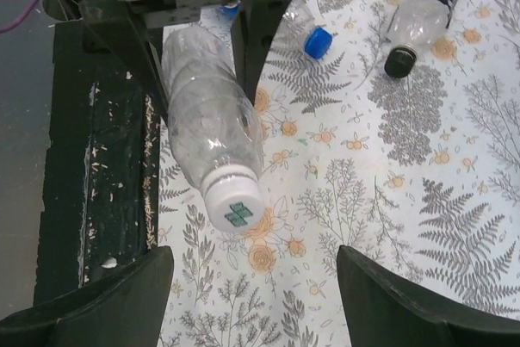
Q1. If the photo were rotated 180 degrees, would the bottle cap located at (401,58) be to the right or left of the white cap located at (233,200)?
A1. Left

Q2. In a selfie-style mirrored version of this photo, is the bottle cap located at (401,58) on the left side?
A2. Yes

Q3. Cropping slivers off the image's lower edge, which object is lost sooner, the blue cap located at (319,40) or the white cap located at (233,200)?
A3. The white cap

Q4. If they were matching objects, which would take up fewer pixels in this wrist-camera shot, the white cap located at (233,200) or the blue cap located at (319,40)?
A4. The blue cap

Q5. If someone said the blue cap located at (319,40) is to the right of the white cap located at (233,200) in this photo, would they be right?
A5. Yes

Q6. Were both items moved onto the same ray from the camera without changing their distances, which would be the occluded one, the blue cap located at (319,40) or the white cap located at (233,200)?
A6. The blue cap

